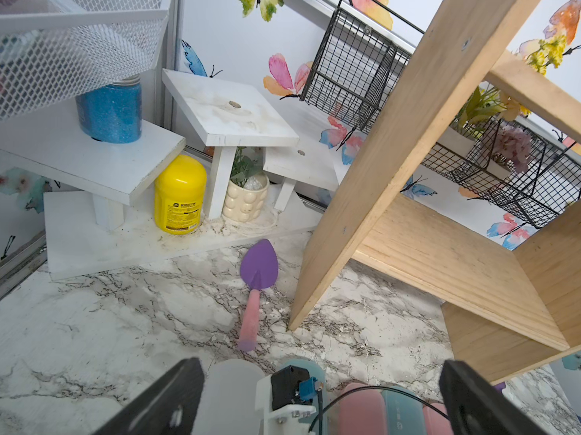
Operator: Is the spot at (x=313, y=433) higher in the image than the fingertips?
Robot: Nope.
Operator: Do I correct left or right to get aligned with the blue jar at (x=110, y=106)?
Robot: With respect to the fingers, the blue jar at (x=110, y=106) is located on the left.
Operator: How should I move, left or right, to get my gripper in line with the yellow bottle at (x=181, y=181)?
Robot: Measured against the claw, the yellow bottle at (x=181, y=181) lies left.
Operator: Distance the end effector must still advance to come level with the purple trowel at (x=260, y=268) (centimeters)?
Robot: Counting only the direction the gripper points, the purple trowel at (x=260, y=268) is ahead of the jaw tips by 34.2 cm.
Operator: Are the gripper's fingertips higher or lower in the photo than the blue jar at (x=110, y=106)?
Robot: The gripper's fingertips are lower in the photo.
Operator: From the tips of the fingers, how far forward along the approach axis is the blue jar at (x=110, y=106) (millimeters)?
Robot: The along-axis distance from the fingertips to the blue jar at (x=110, y=106) works out to 264 mm.
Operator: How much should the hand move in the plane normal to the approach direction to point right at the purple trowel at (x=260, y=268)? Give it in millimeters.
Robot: The alignment correction needed for the purple trowel at (x=260, y=268) in the gripper frame is 115 mm left and 198 mm down.
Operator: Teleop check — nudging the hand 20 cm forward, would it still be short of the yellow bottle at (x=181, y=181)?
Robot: Yep
